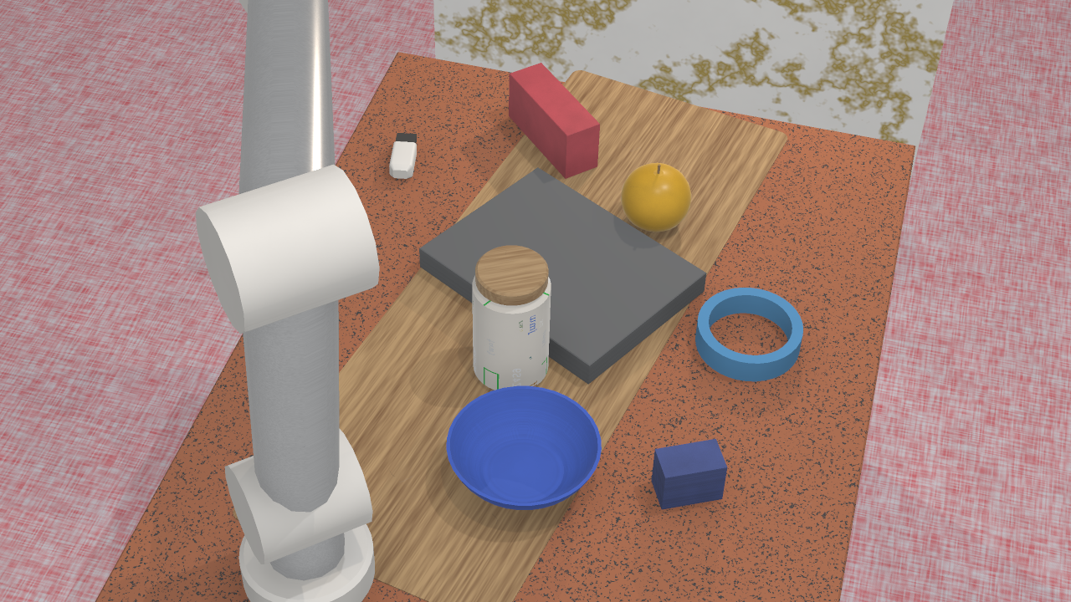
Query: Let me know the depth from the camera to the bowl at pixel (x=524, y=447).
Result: Looks like 4.6 ft.
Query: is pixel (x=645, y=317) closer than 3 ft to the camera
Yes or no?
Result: no
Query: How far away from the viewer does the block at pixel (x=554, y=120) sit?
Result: Close to 5.4 ft.
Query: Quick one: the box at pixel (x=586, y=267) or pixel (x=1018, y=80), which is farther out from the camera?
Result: My answer is pixel (x=1018, y=80).
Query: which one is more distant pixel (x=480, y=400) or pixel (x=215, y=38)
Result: Pixel (x=215, y=38).
